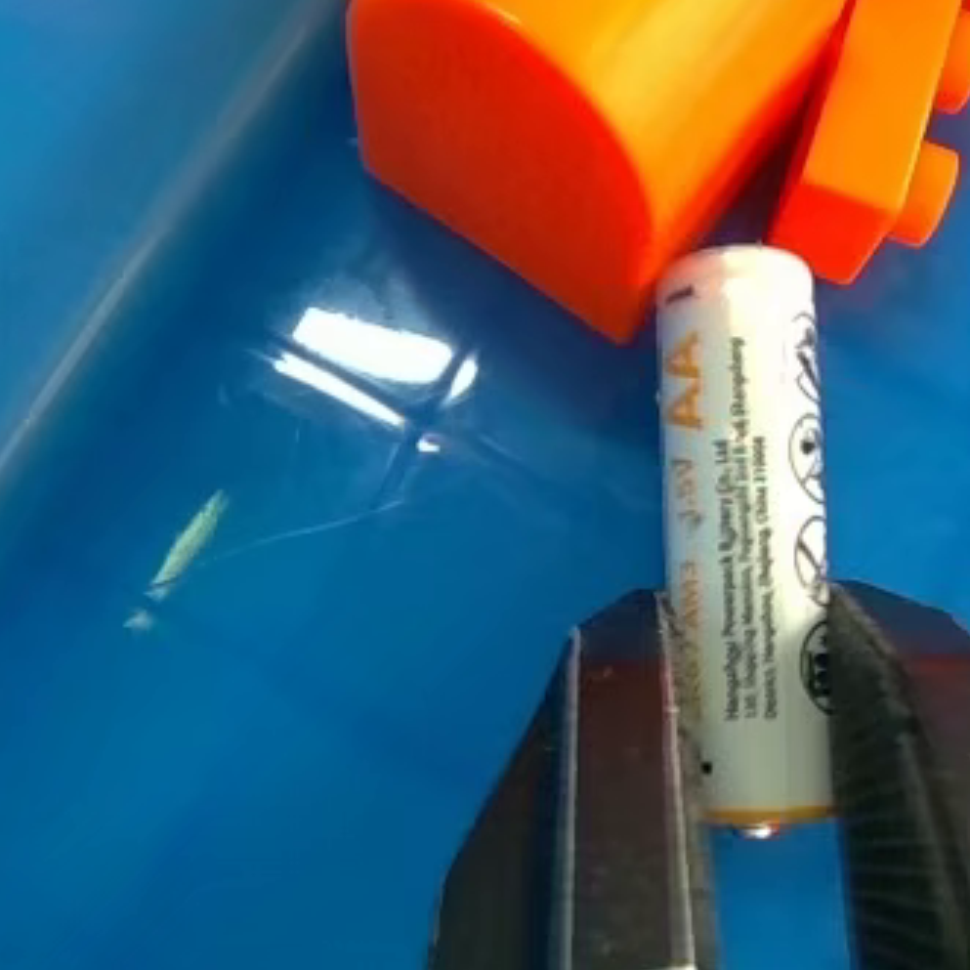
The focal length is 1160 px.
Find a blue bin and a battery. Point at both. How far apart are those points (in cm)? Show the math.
Blue bin: at (139, 523), depth ≈ 10.0 cm
Battery: at (739, 338), depth ≈ 10.0 cm
Gap in the image plane ≈ 5.4 cm
Depth gap = 10.0 − 10.0 = 0.0 cm
Distance = √(gap in the image plane² + depth gap²) = √(5.4² + 0.0²) = 5.4 cm
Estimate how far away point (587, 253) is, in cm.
10.3
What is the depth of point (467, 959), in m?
0.063
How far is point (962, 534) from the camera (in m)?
0.111
